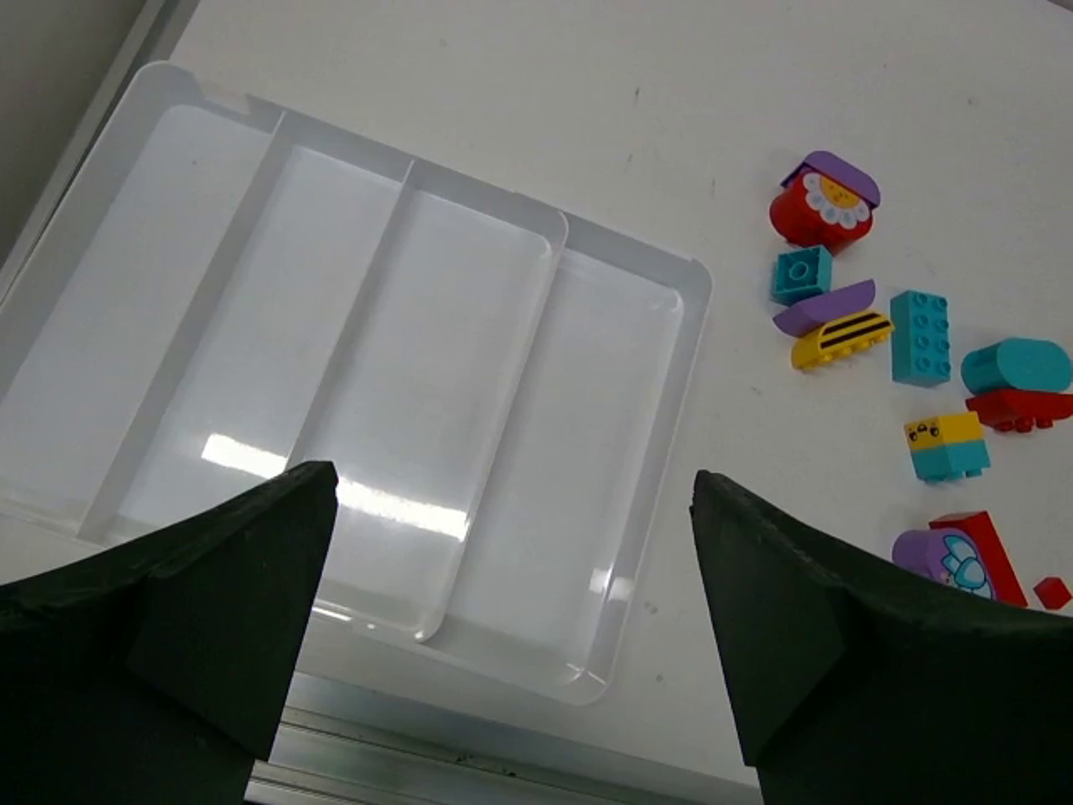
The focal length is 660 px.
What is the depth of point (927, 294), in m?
0.466
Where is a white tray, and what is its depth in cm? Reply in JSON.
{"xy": [259, 292], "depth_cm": 38.9}
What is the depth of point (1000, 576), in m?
0.411
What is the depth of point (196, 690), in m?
0.091
